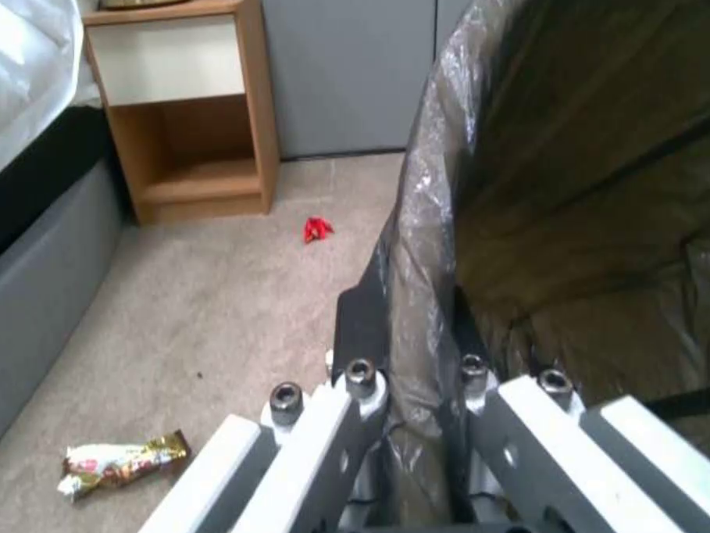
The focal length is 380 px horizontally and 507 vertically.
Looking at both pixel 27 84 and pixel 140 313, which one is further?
pixel 140 313

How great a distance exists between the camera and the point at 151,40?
0.99 m

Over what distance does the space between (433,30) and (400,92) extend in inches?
7.53

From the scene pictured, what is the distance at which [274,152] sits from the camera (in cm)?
135.9

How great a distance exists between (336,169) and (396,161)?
0.740ft

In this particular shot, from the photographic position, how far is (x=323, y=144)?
1.48 metres

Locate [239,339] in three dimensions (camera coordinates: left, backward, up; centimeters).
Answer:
(24.8, -83.7, -11.6)

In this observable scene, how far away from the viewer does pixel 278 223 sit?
117.6cm

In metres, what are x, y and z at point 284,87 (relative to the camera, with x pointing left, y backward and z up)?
(0.251, -1.381, 0.479)

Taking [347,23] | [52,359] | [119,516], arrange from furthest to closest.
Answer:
[347,23] → [52,359] → [119,516]

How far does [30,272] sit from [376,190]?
0.91 meters

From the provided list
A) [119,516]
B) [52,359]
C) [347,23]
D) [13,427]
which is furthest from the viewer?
[347,23]

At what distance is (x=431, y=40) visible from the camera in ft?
4.37

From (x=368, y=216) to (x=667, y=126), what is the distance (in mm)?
991

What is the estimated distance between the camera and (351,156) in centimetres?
149.9

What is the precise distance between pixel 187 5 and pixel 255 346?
2.298 feet

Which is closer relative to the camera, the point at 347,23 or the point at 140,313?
the point at 140,313

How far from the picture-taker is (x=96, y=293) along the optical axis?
96.9cm

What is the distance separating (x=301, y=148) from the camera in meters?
1.48

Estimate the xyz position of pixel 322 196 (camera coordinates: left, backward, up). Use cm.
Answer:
(10.8, -127.8, 17.5)

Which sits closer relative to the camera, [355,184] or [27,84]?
[27,84]

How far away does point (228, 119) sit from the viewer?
1407mm

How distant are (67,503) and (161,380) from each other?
0.685 ft
